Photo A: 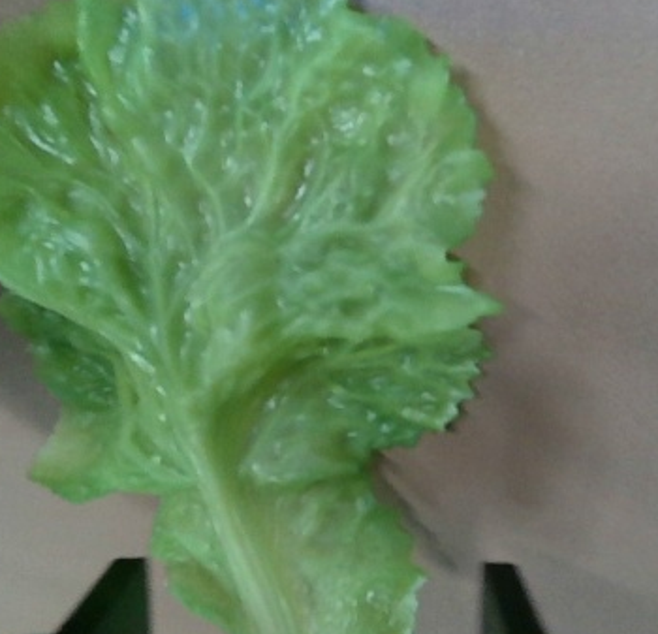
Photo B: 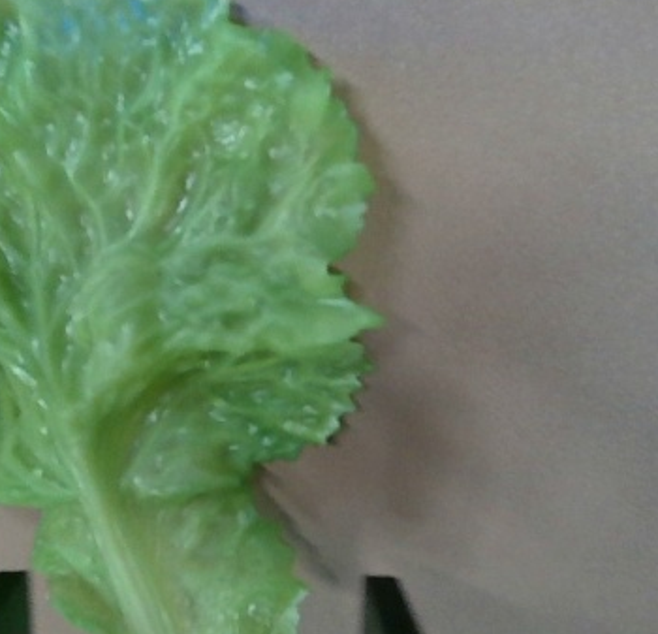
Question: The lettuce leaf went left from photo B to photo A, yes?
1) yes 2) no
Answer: 2

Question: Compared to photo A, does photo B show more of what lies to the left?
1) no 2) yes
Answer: 1

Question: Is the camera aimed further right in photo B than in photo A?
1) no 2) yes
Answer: 2

